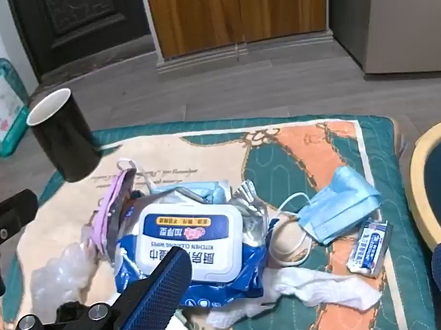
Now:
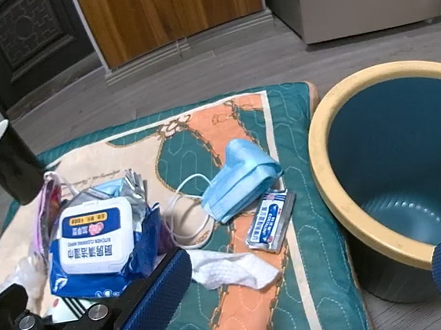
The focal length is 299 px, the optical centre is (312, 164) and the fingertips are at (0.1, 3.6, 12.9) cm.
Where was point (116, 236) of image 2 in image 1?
[222, 245]
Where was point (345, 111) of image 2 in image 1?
[434, 154]
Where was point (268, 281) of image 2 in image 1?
[371, 303]
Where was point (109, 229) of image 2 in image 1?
[212, 237]
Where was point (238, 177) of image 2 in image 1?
[349, 204]
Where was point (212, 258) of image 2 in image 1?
[320, 278]
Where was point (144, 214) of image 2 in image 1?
[258, 228]
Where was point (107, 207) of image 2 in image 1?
[211, 213]
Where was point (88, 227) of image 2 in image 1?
[183, 230]
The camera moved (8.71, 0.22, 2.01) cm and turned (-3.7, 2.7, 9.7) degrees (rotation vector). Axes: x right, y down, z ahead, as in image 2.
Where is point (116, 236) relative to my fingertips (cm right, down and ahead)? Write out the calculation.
Same point in image 1: (222, 245)
Lens distortion: too large to triangulate
Depth ~ 19.5 cm
Right of the camera ~ -15.6 cm
Down from the camera ~ 5.7 cm
From the fingertips = (right, down, depth) - fingertips = (-15.6, 5.7, 19.5) - (0.1, 3.6, 12.9) = (-15.7, 2.1, 6.6) cm
Would closing now pinch that exact spot? no
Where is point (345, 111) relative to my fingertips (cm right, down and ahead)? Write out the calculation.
Same point in image 1: (434, 154)
Lens distortion: too large to triangulate
Depth ~ 32.1 cm
Right of the camera ~ 3.6 cm
Down from the camera ~ -5.9 cm
From the fingertips = (right, down, depth) - fingertips = (3.6, -5.9, 32.1) - (0.1, 3.6, 12.9) = (3.5, -9.5, 19.2) cm
Would closing now pinch that exact spot? no
